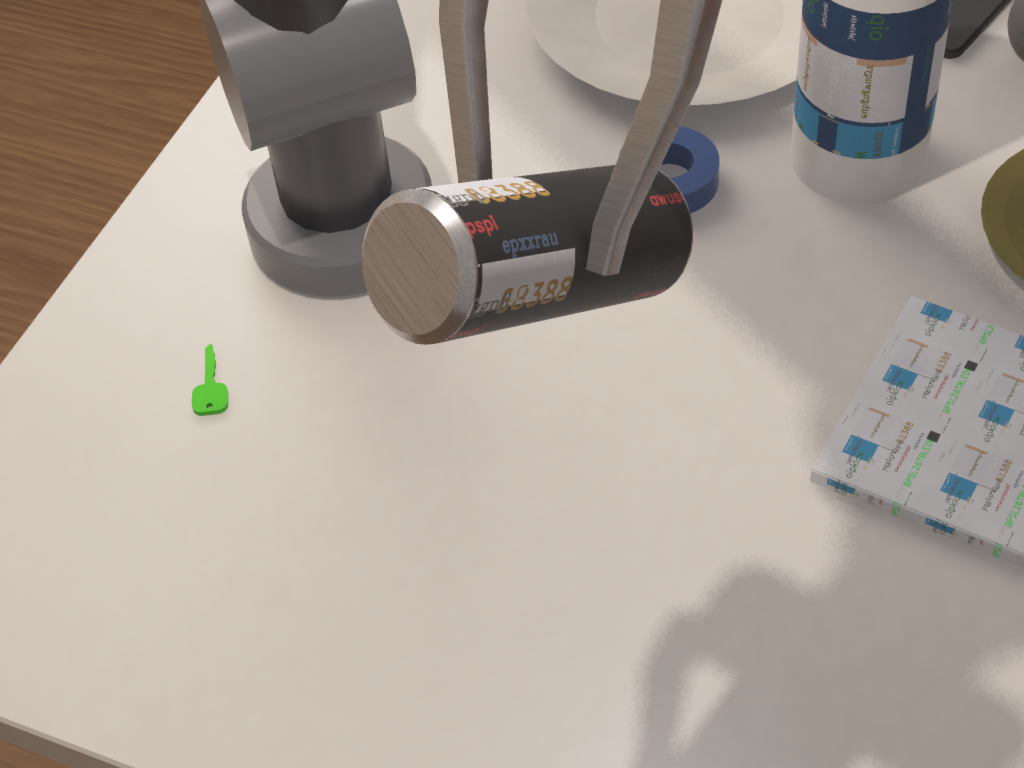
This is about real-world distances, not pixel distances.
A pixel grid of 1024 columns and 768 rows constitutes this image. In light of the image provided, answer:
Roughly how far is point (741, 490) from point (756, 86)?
0.320 meters

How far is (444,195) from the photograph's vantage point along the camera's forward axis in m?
0.596

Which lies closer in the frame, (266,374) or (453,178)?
(266,374)

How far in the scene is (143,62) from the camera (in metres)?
2.375

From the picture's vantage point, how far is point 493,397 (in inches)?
41.80

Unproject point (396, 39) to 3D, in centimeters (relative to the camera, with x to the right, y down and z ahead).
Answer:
(-6.5, -19.4, 100.5)

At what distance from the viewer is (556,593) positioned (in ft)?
3.191

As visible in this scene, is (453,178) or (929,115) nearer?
(929,115)

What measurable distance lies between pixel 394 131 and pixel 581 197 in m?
0.594

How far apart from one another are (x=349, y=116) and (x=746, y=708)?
0.406 meters

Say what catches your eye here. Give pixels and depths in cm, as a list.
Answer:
- can [513,253]: 60.2 cm

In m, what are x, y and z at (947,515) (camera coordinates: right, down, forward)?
(0.238, 0.072, 0.976)

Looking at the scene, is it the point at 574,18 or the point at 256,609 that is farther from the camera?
the point at 574,18

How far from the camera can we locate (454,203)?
1.946 feet

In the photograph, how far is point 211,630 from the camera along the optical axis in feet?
3.187

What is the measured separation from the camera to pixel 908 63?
105.5 centimetres

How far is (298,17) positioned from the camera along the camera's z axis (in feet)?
3.234

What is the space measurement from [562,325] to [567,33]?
26.0 cm
